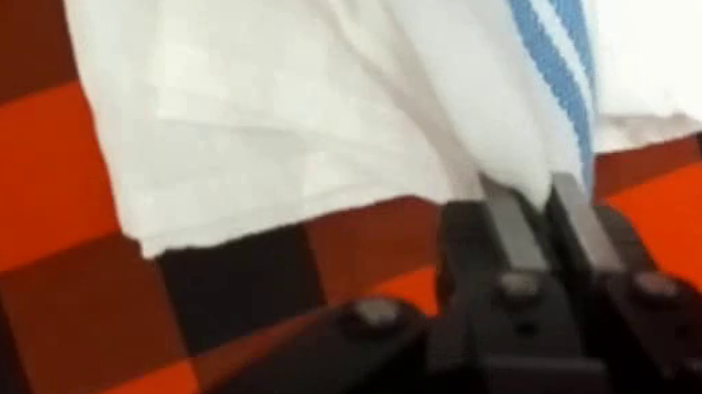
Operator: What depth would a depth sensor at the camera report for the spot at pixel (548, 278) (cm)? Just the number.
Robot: 13
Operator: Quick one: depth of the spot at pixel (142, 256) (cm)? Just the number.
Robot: 26
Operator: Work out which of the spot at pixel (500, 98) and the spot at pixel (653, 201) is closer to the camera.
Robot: spot at pixel (500, 98)
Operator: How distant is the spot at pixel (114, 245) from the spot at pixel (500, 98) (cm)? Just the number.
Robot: 13
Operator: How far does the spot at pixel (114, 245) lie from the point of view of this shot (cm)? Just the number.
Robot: 26
